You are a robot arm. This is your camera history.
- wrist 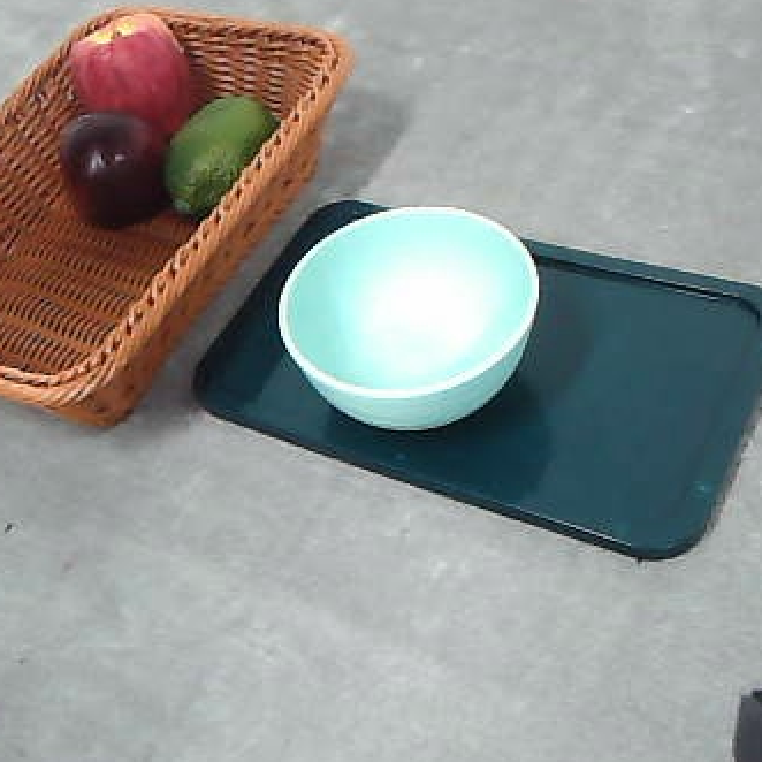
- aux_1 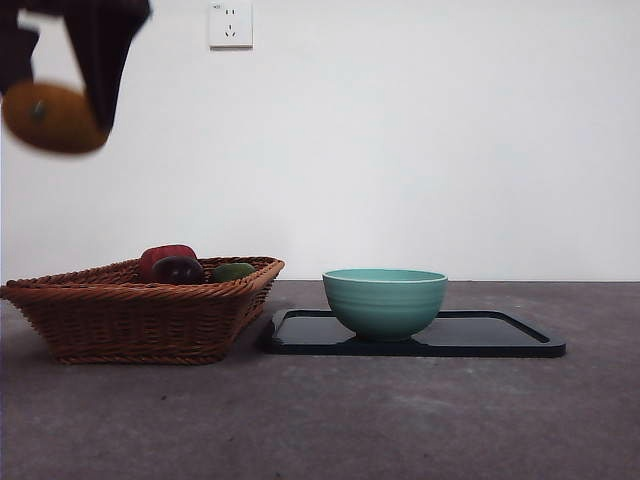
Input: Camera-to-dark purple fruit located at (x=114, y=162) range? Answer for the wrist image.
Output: It's 0.567 meters away.
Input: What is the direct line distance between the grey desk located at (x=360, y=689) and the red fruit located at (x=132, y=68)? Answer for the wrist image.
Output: 0.386 meters
